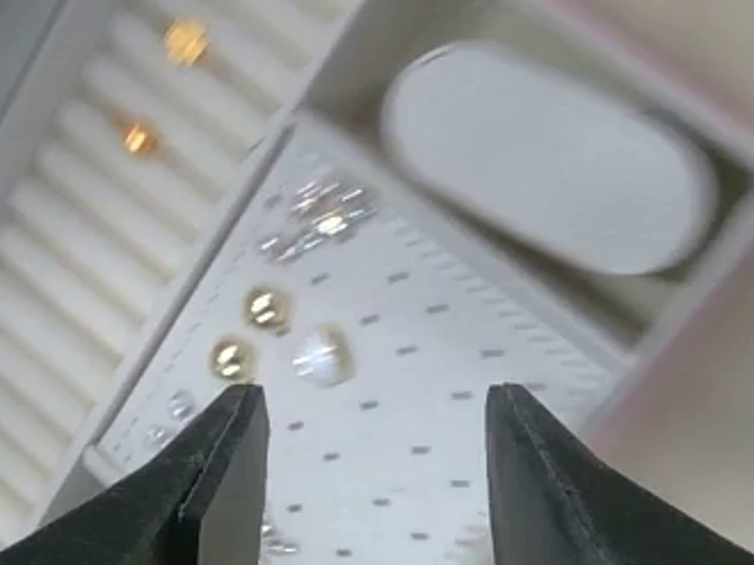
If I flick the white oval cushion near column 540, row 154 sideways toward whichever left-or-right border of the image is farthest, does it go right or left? left
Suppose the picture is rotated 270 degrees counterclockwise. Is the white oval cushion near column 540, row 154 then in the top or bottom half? bottom
